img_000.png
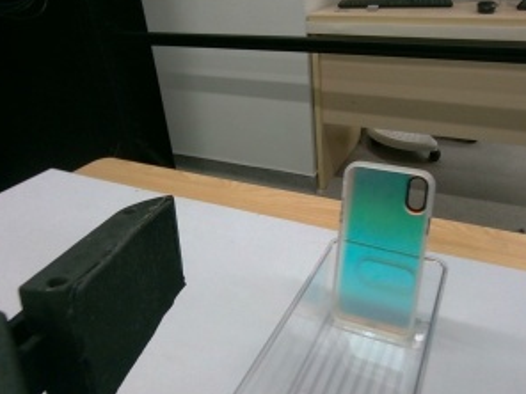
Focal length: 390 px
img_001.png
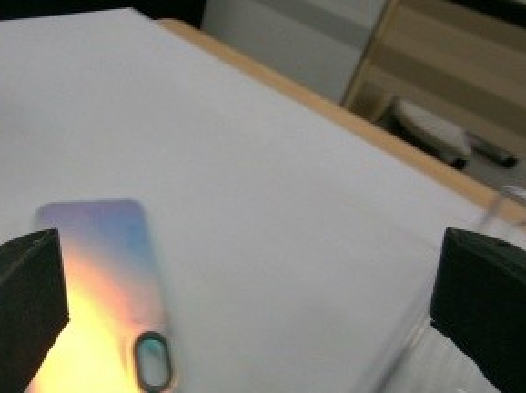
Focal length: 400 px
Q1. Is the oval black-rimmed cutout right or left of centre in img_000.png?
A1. right

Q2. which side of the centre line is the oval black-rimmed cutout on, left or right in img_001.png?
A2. left

